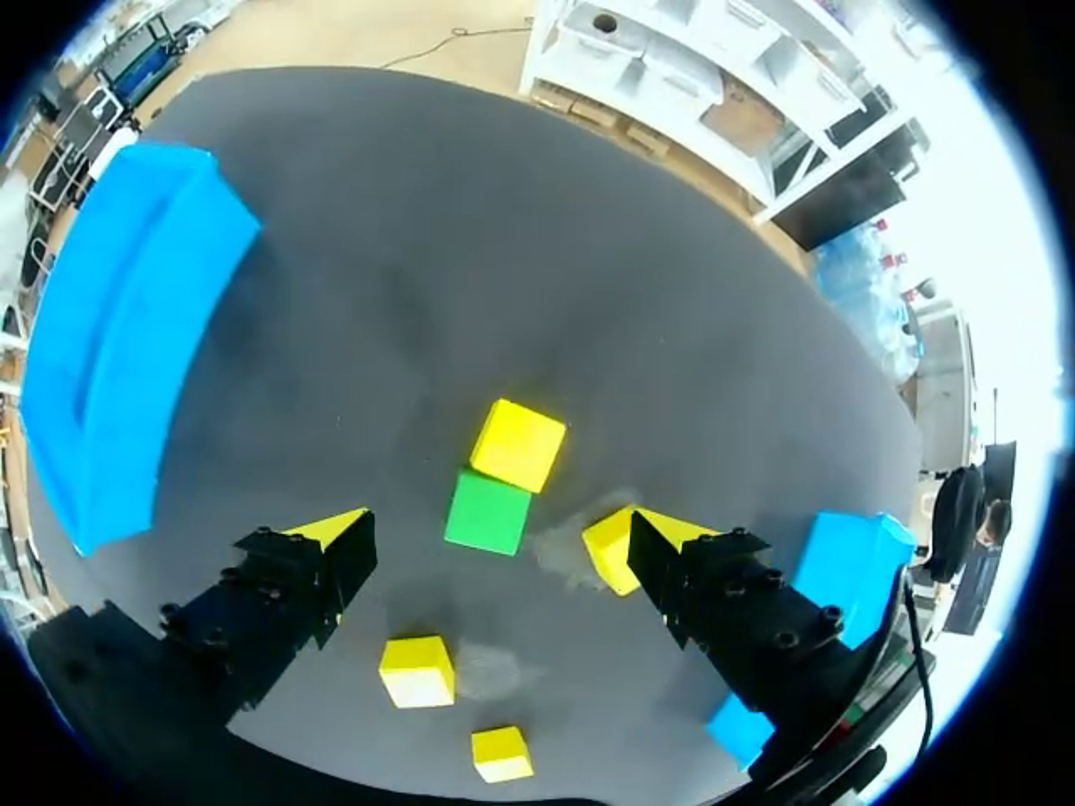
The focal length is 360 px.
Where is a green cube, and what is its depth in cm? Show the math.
Position in the image: (487, 519)
Edge pixels: (452, 505), (524, 521)
Span in pixels = sqrt((524 - 452)^2 + (521 - 505)^2) = 74 px
Real span ≈ 2.9 cm
Depth = focal length * real span / span in pixels = 360 * 2.9 / 74 = 14.1 cm
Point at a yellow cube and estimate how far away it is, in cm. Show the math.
Position in the image: (521, 440)
Edge pixels: (503, 481), (532, 411)
Span in pixels = sqrt((532 - 503)^2 + (481 - 411)^2) = 76 px
Real span ≈ 3.0 cm
Depth = focal length * real span / span in pixels = 360 * 3.0 / 76 = 14.2 cm
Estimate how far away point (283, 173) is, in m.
0.161
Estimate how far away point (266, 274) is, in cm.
15.5
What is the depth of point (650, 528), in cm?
9.4
